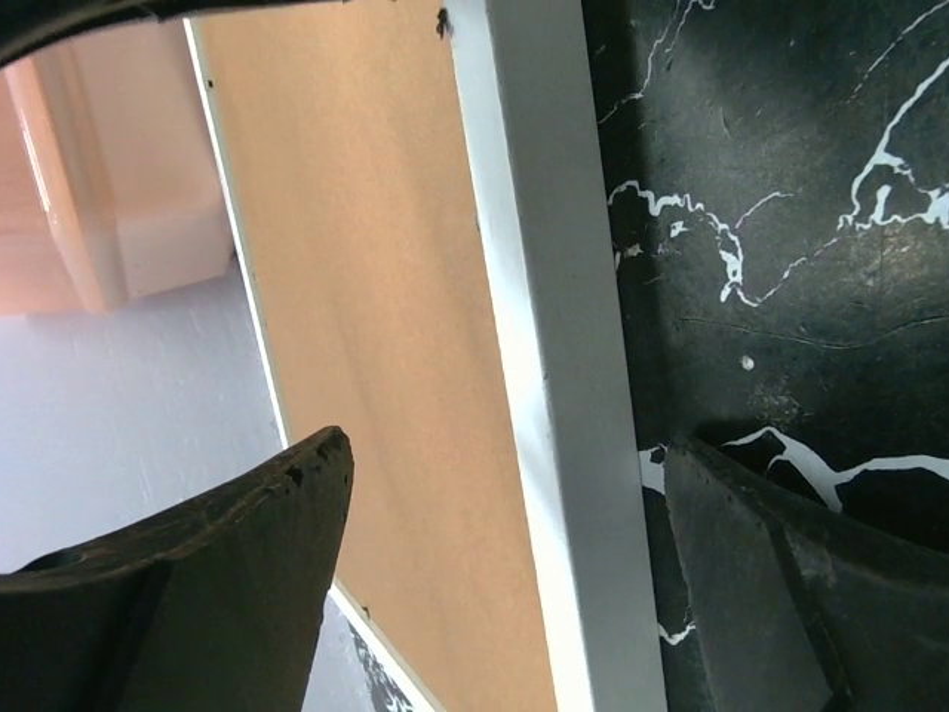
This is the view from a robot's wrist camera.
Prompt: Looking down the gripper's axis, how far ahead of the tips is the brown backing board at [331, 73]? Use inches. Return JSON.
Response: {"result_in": 6.6}

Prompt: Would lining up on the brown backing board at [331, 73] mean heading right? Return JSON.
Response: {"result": false}

